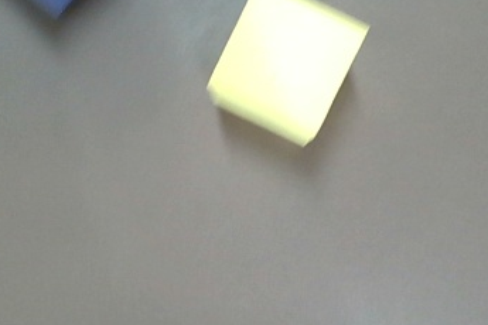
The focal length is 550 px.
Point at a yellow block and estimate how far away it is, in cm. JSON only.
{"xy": [289, 52], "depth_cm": 28.2}
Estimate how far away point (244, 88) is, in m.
0.28
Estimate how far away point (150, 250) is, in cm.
34.6
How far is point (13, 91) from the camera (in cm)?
34.3
